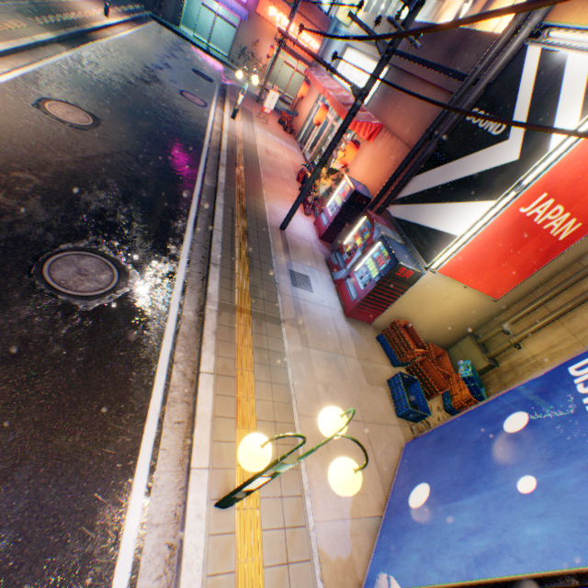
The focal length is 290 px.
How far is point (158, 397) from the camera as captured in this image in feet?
14.2

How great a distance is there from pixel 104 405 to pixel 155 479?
1173 mm

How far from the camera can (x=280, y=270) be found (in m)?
7.84

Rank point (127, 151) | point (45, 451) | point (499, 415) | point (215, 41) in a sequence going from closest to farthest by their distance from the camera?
1. point (45, 451)
2. point (499, 415)
3. point (127, 151)
4. point (215, 41)

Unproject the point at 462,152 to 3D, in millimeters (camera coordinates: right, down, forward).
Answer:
(3920, -3279, 6836)

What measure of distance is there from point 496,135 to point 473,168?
0.72m

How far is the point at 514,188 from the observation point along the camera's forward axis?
5.61 meters

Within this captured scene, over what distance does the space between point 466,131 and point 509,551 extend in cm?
776

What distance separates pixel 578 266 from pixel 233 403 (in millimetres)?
8934

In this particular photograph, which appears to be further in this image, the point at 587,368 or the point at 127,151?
the point at 127,151

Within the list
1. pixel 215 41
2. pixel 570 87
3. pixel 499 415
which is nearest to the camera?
pixel 499 415

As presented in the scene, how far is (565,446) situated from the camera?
3016 millimetres

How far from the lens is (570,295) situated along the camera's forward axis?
24.3ft

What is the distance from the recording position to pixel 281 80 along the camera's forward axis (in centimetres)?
3031

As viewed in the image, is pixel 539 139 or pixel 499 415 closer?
pixel 499 415

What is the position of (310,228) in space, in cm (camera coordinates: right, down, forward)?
(58, -239, 1068)

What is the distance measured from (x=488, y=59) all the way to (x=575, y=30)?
156cm

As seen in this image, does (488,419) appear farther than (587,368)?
Yes

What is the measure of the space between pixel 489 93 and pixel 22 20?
1492 centimetres

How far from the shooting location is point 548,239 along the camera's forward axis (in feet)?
22.0

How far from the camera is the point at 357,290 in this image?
769 centimetres

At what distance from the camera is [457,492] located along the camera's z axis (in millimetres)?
3689

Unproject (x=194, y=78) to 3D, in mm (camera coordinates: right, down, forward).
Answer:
(-5812, -12561, 17141)
